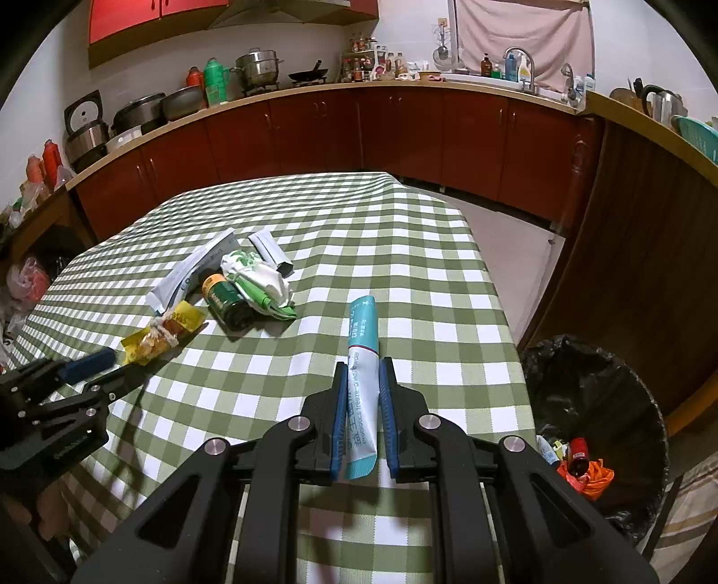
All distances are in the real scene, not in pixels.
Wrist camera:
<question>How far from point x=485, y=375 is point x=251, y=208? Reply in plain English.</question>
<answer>Straight line: 37.4 centimetres.</answer>
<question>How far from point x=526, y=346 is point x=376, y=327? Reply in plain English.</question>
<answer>Straight line: 66.7 centimetres.</answer>
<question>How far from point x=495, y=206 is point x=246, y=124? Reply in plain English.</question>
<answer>Straight line: 154.0 centimetres.</answer>
